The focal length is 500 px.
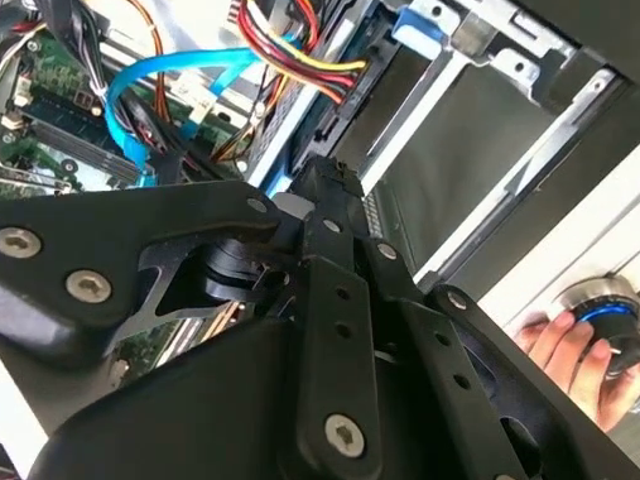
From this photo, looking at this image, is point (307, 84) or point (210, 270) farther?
point (307, 84)

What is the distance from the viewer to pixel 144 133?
0.901 feet

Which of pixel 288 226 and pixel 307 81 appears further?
pixel 307 81

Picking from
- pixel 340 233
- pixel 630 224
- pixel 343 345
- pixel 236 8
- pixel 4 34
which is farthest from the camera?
pixel 630 224

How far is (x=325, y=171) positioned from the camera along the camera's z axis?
150mm

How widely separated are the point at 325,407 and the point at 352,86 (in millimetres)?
131

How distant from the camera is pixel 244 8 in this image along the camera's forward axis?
17.8cm

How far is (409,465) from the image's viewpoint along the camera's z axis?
73mm

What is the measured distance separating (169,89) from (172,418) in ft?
0.863

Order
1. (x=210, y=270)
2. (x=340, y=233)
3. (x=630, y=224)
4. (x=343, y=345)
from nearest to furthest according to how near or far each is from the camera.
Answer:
(x=343, y=345) → (x=210, y=270) → (x=340, y=233) → (x=630, y=224)

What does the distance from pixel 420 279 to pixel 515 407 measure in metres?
0.110

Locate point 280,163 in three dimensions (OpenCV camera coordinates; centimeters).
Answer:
(-1.6, -3.1, 20.5)

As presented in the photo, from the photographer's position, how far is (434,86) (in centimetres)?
18.0

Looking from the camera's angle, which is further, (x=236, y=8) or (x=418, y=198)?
(x=418, y=198)

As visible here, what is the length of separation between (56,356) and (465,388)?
0.064 metres

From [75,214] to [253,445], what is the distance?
0.153ft

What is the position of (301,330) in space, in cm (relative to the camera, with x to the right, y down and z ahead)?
(-0.3, 1.4, 8.1)

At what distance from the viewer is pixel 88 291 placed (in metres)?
0.070

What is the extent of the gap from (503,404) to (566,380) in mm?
350

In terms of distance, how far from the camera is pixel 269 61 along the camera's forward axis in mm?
177

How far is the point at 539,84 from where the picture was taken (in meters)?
0.172

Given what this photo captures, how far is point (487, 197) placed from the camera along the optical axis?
19.3 centimetres

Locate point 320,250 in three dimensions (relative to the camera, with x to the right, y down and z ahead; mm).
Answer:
(0, 2, 112)
